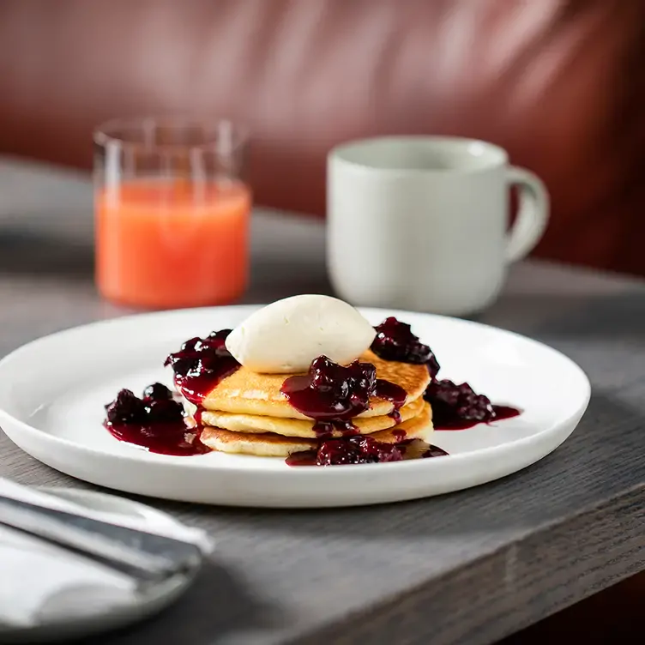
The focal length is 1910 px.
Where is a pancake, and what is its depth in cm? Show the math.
Location: (303, 443)
Edge pixels: (207, 445), (431, 428)
Size in the image = √((431 − 207)² + (445 − 428)²) = 225 px
Real size ≈ 9.3 cm
Distance = focal length × real size / size in the image = 1910 × 9.3 / 225 = 78.9 cm
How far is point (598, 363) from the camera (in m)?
0.956
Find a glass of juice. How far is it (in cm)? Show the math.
Location: (171, 212)
Edge pixels: (168, 119), (173, 308)
Size in the image = √((173 − 168)² + (308 − 119)²) = 189 px
Real size ≈ 10.5 cm
Distance = focal length × real size / size in the image = 1910 × 10.5 / 189 = 106.1 cm
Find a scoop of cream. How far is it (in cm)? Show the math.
Location: (300, 334)
Edge pixels: (226, 345), (370, 326)
Size in the image = √((370 − 226)² + (345 − 326)²) = 145 px
Real size ≈ 6.2 cm
Distance = focal length × real size / size in the image = 1910 × 6.2 / 145 = 81.7 cm
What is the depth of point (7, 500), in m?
0.709
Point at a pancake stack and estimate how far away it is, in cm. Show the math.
Location: (292, 431)
Edge pixels: (201, 420), (429, 405)
Size in the image = √((429 − 201)² + (420 − 405)²) = 228 px
Real size ≈ 9.5 cm
Distance = focal length × real size / size in the image = 1910 × 9.5 / 228 = 79.6 cm
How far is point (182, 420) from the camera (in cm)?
83.0
